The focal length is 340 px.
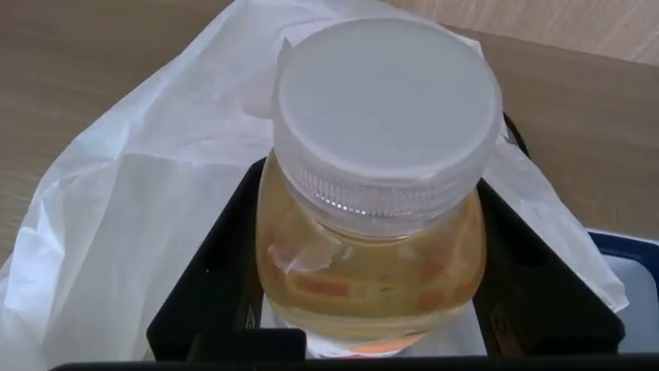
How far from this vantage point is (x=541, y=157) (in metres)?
0.242
